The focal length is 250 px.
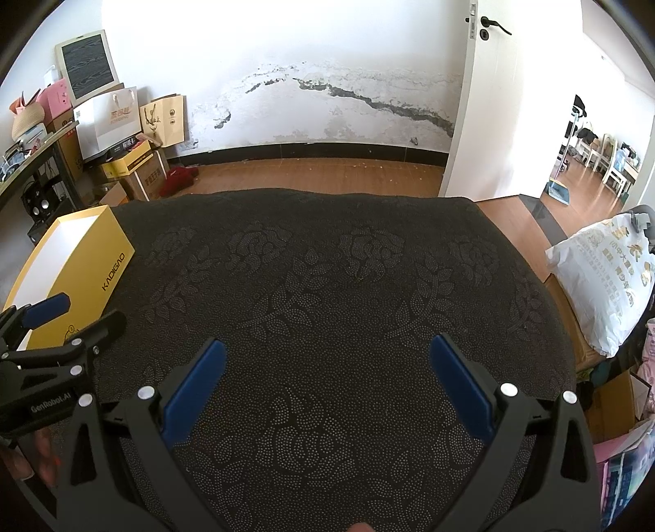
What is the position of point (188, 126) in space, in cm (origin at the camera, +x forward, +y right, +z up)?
(131.2, -96.2, 96.9)

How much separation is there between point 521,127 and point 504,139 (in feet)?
0.57

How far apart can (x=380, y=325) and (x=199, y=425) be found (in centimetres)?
22.5

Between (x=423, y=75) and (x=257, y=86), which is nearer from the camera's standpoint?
(x=423, y=75)

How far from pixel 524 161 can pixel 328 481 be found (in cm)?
168.5

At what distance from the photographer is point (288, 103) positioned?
1.24 m

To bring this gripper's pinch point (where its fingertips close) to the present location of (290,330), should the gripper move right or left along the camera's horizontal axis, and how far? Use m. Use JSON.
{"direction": "left", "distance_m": 0.043}

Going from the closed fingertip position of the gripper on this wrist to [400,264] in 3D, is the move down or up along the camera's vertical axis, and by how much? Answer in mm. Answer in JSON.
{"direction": "up", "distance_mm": 41}

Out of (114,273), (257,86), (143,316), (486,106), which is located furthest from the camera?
(257,86)

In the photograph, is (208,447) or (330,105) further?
(330,105)

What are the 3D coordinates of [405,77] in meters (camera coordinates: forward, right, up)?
(1.066, 0.435, 1.082)

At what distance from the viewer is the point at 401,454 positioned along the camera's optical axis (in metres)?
0.18

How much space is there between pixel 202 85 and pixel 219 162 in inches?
23.03

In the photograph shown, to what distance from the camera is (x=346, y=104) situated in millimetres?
1237

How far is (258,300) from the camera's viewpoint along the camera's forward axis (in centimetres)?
29.3

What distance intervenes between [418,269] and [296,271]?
162 mm

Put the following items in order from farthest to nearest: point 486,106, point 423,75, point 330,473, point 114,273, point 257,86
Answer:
1. point 257,86
2. point 423,75
3. point 486,106
4. point 114,273
5. point 330,473

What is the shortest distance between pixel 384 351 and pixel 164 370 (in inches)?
9.90

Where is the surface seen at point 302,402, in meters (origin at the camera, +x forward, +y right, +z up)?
(0.215, -0.025, -0.129)

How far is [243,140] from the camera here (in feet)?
4.67

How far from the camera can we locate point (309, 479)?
6.49 inches

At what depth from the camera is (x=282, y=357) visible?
246 millimetres

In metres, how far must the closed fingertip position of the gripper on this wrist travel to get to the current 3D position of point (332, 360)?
0.13

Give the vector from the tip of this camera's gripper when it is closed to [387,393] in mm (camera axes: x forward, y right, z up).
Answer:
(90, 56, -85)

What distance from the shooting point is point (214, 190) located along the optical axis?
1312mm

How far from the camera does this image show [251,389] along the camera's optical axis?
0.22m
